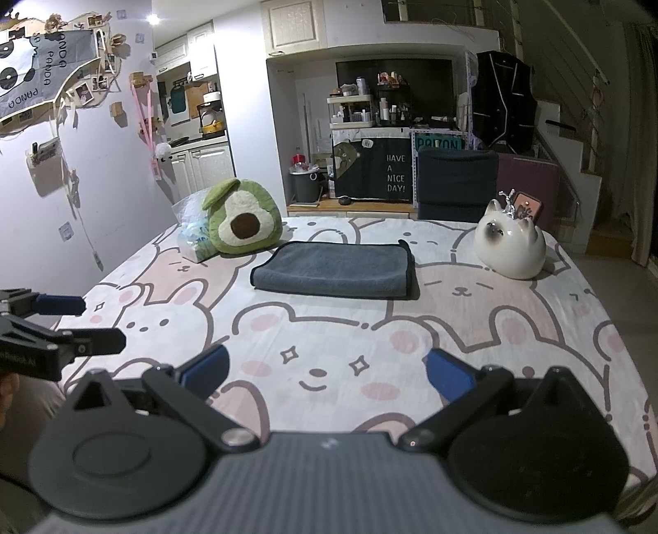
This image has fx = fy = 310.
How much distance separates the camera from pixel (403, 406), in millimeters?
339 millimeters or so.
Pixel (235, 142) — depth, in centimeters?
226.2 centimeters or so.
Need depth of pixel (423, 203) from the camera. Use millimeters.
About 1336 millimeters from the camera.
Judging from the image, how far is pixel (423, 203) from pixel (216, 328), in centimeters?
approx 113.5 centimeters
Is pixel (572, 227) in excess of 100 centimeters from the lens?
Yes
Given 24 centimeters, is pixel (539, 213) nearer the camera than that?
No
